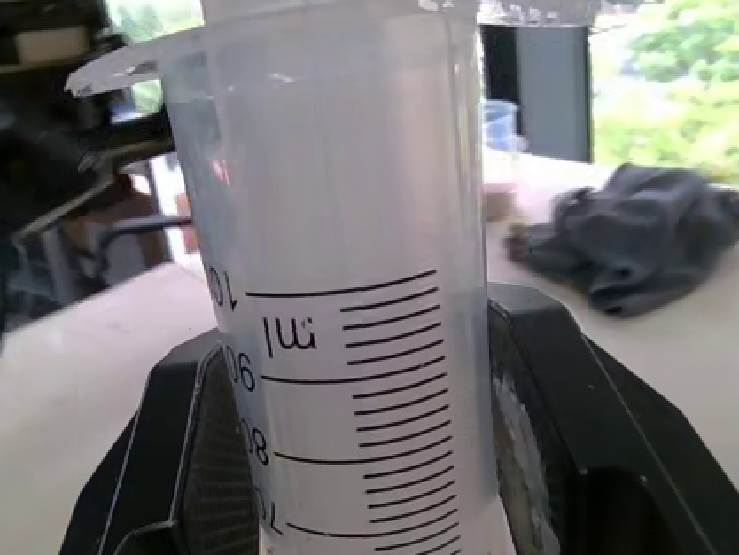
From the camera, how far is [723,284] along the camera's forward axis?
51.1 cm

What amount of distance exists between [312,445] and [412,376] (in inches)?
0.60

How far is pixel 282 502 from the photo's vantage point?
3.53 inches

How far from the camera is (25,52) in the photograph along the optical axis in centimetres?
16.8

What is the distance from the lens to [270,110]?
75mm

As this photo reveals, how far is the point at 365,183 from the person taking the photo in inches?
3.02

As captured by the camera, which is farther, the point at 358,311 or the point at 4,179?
the point at 4,179

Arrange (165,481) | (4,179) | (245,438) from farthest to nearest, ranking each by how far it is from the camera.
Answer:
(4,179) → (245,438) → (165,481)

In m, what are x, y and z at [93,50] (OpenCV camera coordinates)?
(-0.074, -0.061, 0.181)

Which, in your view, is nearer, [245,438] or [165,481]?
[165,481]

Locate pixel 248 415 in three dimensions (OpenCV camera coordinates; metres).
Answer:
(-0.016, 0.018, 0.088)

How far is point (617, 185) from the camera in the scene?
0.57 metres

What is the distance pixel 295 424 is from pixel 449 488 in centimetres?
2.1

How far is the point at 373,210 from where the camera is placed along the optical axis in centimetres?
7.7

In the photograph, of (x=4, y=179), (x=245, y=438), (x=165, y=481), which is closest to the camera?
(x=165, y=481)

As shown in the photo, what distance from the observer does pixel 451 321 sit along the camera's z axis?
0.08 metres

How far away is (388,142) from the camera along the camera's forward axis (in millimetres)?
77

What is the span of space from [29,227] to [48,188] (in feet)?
0.06

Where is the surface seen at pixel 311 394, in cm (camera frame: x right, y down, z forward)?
(-0.7, 1.4, 8.3)

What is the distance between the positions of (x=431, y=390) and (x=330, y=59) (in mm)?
39

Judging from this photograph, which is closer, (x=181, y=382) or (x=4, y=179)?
(x=181, y=382)
